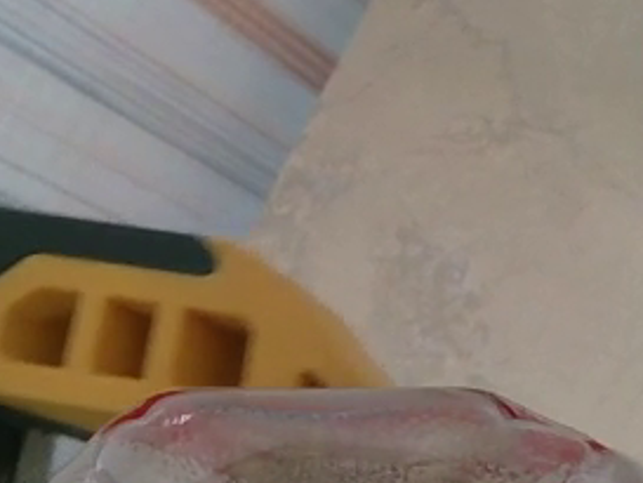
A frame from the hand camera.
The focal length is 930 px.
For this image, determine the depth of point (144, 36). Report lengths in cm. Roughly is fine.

72cm

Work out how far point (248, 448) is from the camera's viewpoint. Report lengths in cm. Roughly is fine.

7cm

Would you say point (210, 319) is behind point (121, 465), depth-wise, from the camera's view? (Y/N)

Y

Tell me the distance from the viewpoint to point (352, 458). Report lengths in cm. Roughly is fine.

7cm

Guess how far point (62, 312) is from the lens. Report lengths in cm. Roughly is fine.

13cm

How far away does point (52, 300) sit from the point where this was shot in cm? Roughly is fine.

13cm

